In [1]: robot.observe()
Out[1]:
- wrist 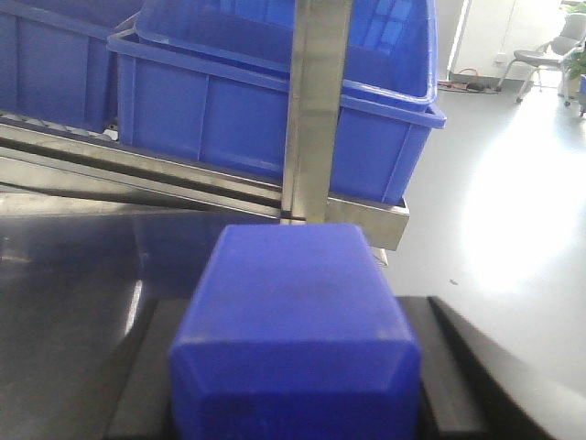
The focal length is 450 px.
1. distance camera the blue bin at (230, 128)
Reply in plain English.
Looks like 64.7cm.
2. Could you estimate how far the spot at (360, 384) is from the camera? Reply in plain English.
The depth is 7.1cm.
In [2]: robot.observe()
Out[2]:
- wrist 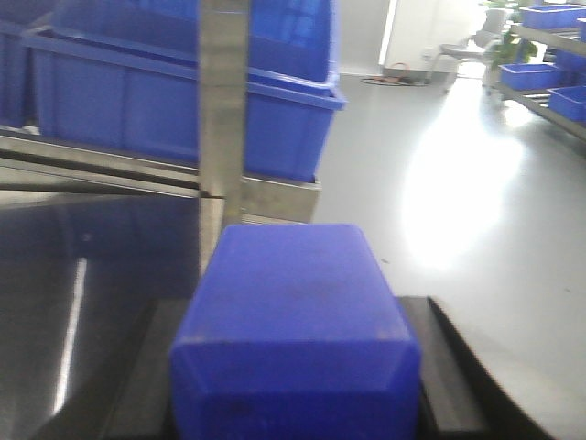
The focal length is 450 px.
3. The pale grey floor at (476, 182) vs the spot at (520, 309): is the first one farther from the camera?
yes
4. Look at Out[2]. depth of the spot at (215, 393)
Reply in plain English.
Roughly 6.8cm from the viewpoint.
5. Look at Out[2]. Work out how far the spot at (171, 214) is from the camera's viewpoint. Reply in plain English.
About 61.8cm.
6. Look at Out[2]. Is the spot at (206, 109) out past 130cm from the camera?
no
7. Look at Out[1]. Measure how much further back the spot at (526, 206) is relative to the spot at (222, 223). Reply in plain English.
163.9cm more distance.
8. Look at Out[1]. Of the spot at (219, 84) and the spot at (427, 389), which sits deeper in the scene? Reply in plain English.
Looks like the spot at (219, 84).
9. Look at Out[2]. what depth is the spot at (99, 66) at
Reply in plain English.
64.6cm, roughly.
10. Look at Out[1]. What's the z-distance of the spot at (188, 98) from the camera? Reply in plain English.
About 62.8cm from the camera.
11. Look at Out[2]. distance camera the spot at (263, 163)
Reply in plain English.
That's 72.4cm.
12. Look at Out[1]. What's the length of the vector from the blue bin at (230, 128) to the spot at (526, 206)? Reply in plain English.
Just about 201.2cm.
